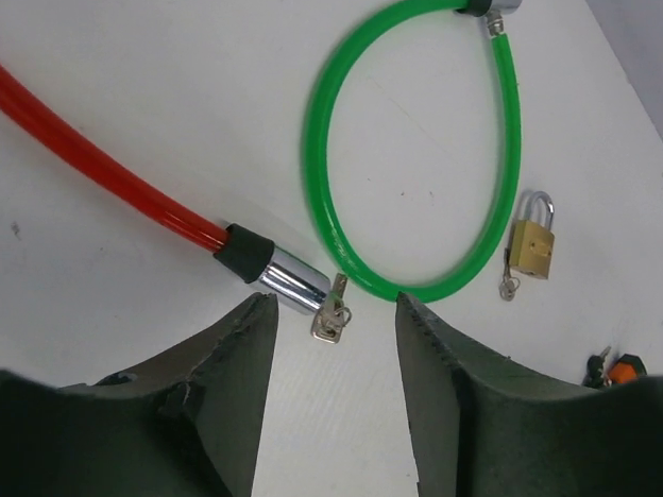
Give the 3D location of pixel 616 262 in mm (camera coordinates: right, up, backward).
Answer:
(319, -16, -459)

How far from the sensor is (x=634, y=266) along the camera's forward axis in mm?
486

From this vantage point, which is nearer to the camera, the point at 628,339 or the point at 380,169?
the point at 380,169

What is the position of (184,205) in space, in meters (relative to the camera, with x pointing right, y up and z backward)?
(-0.070, 0.021, -0.199)

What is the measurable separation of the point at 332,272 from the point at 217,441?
0.17 m

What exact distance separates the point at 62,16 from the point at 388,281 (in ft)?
0.69

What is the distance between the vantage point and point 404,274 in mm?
279

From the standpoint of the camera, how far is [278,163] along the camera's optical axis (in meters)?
0.23

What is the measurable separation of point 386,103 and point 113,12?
0.16m

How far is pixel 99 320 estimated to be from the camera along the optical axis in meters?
0.18

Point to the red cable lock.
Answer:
(101, 168)

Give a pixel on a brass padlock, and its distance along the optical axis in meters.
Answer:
[532, 250], 0.338 meters

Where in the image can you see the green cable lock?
[511,131]

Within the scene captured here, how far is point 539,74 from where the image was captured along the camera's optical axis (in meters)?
0.37

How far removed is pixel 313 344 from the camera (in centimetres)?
24.1

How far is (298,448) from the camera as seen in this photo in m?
0.23

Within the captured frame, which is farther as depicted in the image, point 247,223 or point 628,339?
point 628,339

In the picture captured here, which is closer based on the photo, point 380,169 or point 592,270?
point 380,169

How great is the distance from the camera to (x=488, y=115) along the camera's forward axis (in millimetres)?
328

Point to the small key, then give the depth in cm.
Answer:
(332, 320), 24.2 cm

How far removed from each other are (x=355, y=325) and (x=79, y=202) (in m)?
0.16
